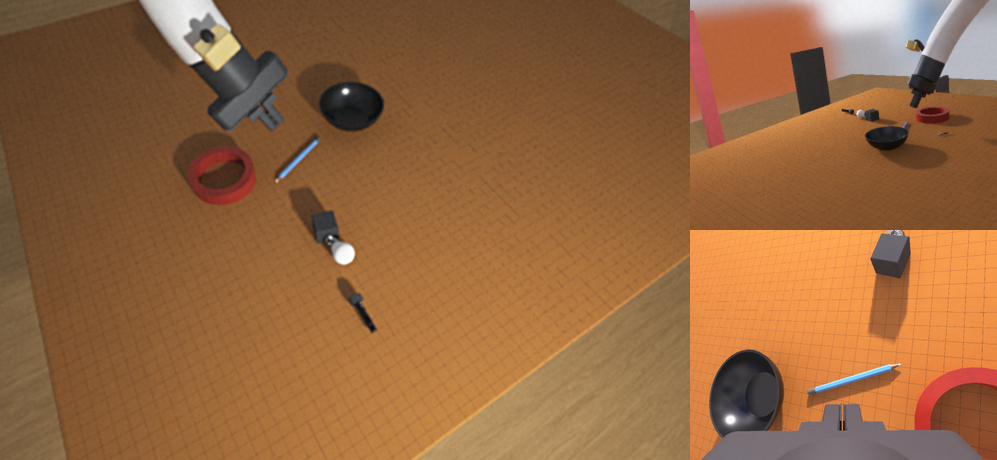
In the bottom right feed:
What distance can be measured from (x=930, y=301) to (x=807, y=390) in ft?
0.582

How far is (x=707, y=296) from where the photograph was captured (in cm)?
36.4

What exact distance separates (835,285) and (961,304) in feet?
0.503

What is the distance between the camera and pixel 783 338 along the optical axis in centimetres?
27.8

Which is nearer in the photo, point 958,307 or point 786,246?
point 958,307

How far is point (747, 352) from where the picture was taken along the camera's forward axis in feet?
0.825

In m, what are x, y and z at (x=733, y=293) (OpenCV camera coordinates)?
(-0.193, -0.091, 0.338)

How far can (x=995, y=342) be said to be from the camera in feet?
0.602

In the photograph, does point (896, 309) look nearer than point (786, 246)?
Yes

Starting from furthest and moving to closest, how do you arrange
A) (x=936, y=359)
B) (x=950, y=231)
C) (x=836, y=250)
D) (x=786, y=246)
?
(x=786, y=246), (x=836, y=250), (x=950, y=231), (x=936, y=359)

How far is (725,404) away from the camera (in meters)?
0.264

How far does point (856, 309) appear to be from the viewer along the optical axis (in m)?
0.244

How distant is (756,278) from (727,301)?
71 millimetres

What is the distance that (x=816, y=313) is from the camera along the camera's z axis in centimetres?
26.6

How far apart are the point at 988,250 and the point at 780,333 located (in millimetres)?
272

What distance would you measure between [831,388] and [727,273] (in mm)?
300

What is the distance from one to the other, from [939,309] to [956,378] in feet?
0.257

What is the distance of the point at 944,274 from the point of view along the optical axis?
21.3 centimetres

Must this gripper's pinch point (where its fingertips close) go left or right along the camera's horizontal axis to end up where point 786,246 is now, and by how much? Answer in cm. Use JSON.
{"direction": "left", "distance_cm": 9.3}

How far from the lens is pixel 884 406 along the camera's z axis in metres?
0.208

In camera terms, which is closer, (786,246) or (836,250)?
(836,250)

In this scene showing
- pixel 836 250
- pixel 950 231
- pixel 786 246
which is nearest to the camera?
pixel 950 231

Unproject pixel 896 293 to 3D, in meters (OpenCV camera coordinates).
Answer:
(0.063, -0.061, 0.229)

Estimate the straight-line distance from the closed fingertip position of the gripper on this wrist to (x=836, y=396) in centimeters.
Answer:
7.5

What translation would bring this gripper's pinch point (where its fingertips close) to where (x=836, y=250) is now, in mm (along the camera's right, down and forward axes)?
(-9, -191, 119)

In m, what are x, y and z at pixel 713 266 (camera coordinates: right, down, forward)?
(-0.255, -0.153, 0.376)
